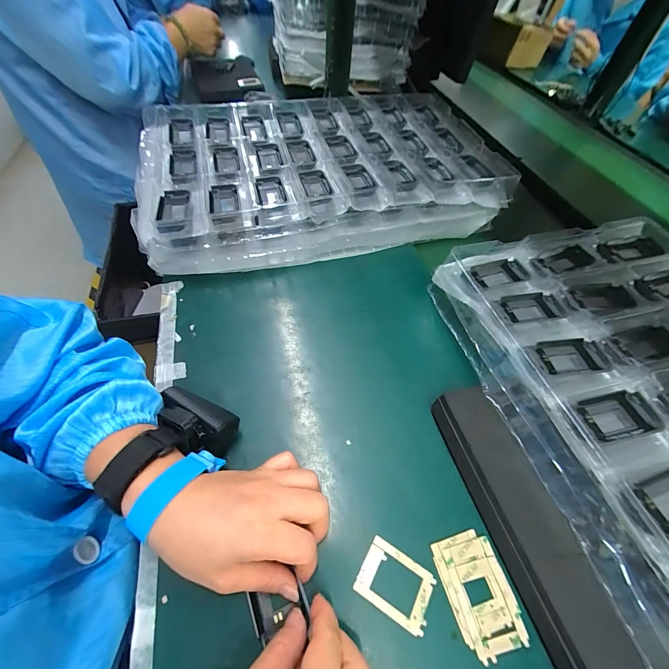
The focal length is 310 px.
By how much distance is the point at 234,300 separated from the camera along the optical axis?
1.302 ft

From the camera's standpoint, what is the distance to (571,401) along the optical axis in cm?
26.2

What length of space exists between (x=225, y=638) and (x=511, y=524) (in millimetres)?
226

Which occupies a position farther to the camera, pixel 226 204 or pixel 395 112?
pixel 395 112

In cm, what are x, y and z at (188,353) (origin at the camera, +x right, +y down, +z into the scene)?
(-16.1, 2.1, 34.3)

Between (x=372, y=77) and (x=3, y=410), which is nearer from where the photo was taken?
(x=3, y=410)

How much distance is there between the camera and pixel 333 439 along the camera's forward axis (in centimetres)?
30.1

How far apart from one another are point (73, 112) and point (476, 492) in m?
0.856

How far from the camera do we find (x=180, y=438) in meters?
0.246

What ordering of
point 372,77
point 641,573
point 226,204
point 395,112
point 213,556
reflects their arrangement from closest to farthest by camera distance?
point 213,556, point 641,573, point 226,204, point 395,112, point 372,77

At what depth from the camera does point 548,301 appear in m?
0.333

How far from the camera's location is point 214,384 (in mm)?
329

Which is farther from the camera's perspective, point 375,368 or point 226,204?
point 226,204

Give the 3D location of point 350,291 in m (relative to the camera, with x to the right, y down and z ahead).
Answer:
(0.020, -0.056, 0.404)

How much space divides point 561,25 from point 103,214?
1225mm

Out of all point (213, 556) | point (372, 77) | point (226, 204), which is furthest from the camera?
point (372, 77)

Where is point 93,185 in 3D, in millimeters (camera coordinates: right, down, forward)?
(-525, -326, 679)

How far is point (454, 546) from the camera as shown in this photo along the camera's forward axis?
0.253 meters

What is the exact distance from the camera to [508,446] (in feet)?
0.878

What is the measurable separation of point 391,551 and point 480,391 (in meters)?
0.159

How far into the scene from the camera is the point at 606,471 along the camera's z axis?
23.6 cm

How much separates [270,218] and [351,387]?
226mm

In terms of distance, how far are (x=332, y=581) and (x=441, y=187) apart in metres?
0.442
